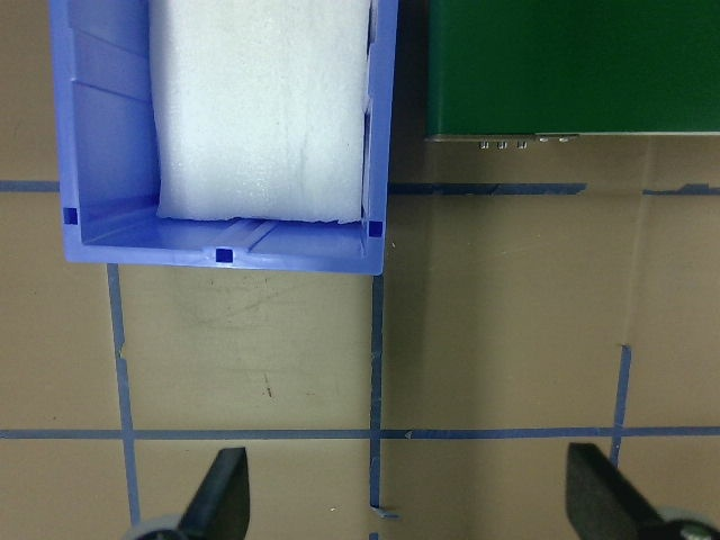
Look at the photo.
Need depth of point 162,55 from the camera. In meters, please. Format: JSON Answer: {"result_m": 0.399}
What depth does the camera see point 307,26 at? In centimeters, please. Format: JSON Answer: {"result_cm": 39.8}
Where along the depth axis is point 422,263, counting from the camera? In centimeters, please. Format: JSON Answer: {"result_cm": 47.6}
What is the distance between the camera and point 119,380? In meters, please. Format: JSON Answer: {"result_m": 0.493}
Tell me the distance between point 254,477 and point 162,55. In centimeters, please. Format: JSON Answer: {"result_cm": 39.2}
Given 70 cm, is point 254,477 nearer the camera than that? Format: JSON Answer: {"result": true}
